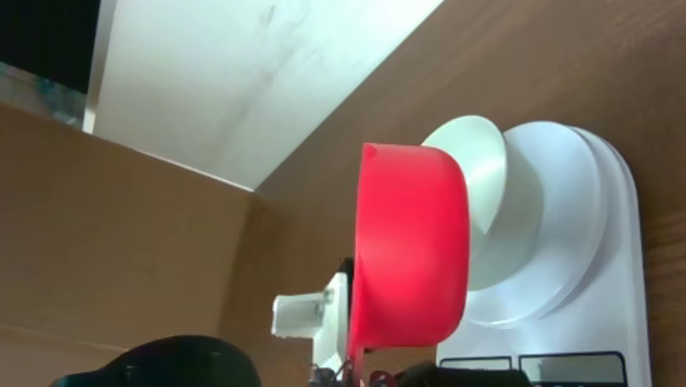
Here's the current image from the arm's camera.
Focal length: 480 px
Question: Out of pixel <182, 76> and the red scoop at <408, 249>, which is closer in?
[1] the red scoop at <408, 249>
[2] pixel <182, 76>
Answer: [1] the red scoop at <408, 249>

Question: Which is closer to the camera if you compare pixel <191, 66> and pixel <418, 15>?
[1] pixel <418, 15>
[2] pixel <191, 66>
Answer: [1] pixel <418, 15>

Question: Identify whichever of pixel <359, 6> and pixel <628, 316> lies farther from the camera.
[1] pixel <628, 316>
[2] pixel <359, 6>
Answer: [2] pixel <359, 6>

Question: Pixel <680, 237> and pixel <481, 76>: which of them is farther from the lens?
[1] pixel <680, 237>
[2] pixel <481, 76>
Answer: [2] pixel <481, 76>

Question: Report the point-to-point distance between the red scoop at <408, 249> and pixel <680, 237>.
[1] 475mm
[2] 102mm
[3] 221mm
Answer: [3] 221mm

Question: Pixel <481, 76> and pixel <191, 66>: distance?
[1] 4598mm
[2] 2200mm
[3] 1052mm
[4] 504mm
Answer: [4] 504mm

